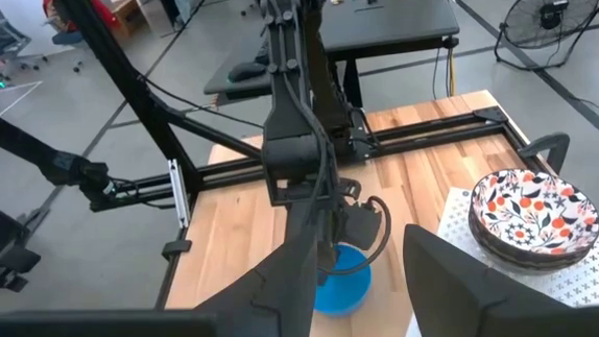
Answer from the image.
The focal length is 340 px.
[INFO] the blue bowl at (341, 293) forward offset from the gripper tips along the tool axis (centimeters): 33.7
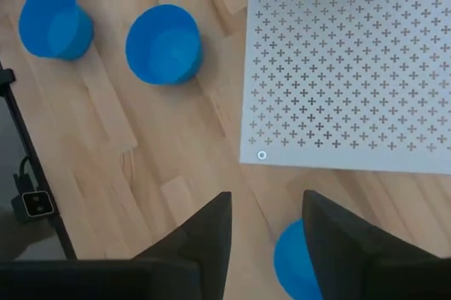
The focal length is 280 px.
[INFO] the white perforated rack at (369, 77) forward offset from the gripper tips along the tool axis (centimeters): 16.7
